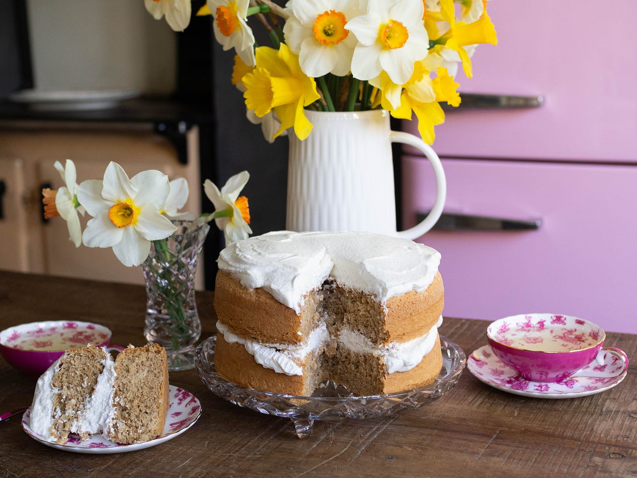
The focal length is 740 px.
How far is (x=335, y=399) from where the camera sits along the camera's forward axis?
798mm

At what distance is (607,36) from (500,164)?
1.25ft

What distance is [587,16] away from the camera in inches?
68.6

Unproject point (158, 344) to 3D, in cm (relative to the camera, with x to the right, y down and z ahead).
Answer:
(-19, 13, 88)

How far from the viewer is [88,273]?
2447 mm

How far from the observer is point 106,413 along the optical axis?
797mm

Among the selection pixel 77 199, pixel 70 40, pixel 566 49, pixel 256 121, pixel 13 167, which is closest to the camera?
pixel 77 199

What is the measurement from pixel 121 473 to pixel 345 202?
49 cm

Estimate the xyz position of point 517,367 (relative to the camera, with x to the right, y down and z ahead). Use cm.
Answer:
(25, 16, 91)

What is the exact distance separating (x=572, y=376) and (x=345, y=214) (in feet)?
1.23

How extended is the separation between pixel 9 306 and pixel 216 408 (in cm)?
57

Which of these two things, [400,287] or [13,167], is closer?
[400,287]

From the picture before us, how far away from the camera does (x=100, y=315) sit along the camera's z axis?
1.23 metres

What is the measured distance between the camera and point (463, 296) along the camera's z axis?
196 cm

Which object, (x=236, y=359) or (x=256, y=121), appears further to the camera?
(x=256, y=121)

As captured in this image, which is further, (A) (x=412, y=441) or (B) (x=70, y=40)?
(B) (x=70, y=40)

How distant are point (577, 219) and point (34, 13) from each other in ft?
7.49

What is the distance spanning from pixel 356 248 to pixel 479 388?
241mm

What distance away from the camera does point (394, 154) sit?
2.05 m

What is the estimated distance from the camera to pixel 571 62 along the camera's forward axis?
178cm

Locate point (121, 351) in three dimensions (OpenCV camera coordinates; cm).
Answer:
(-23, 13, 85)

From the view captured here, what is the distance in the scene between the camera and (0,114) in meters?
2.41

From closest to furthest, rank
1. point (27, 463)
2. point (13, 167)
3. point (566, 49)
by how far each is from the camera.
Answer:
point (27, 463) → point (566, 49) → point (13, 167)
